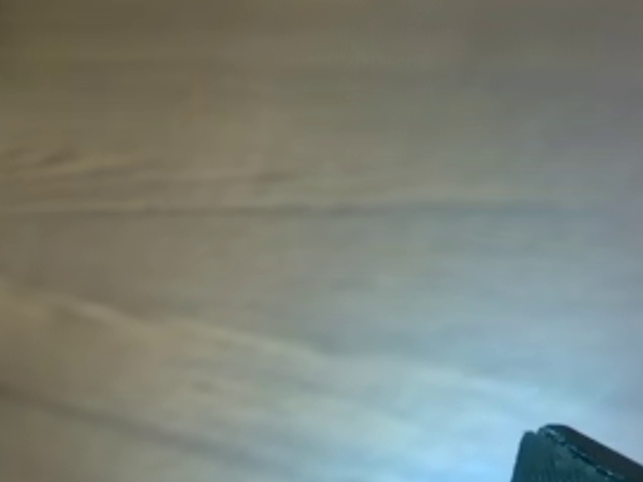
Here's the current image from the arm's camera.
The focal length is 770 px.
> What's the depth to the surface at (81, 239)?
The surface at (81, 239) sits about 57.3 cm away.
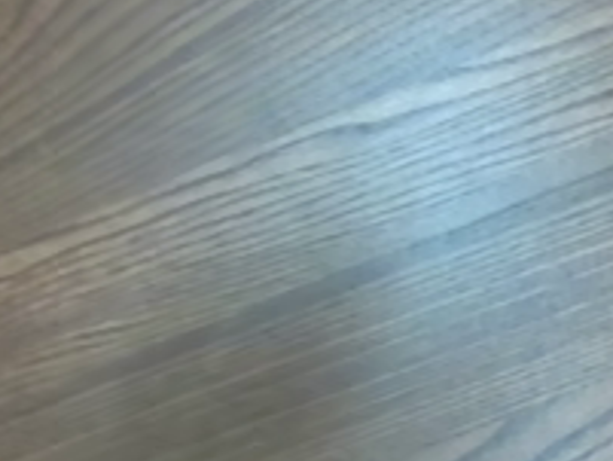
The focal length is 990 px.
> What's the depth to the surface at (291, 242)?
The surface at (291, 242) sits about 49.1 cm away.
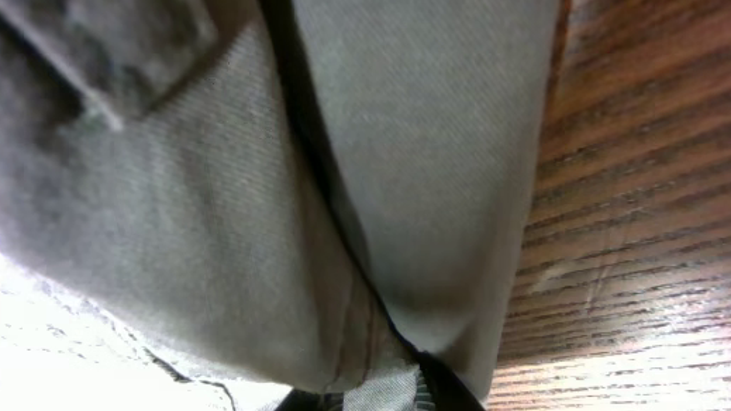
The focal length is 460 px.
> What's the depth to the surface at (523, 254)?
The surface at (523, 254) sits about 7.1 cm away.
